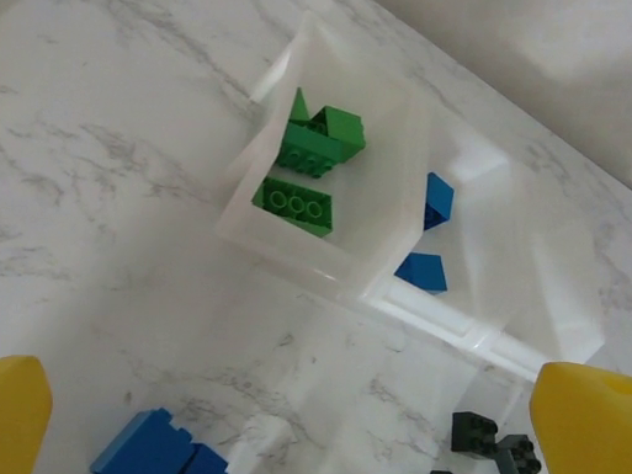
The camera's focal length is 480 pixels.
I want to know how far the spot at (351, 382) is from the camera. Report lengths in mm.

I'd say 369 mm.

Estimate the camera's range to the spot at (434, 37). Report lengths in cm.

I'd estimate 62.2 cm.

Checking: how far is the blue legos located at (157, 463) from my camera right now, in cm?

Roughly 24.2 cm from the viewpoint.

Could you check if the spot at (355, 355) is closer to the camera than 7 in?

no

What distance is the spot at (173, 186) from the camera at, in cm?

Roughly 33.6 cm from the viewpoint.

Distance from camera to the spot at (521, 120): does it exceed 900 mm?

no

